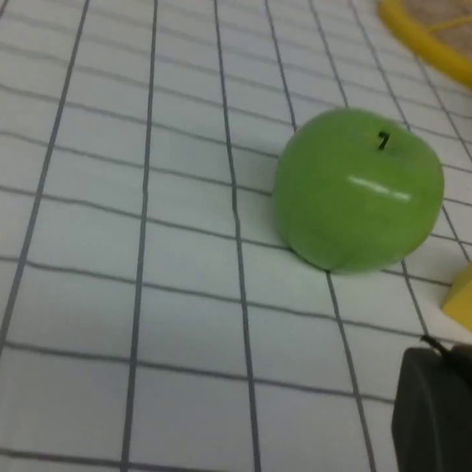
Operator: 7 in wide hole, the green apple pass or not
Robot: Yes
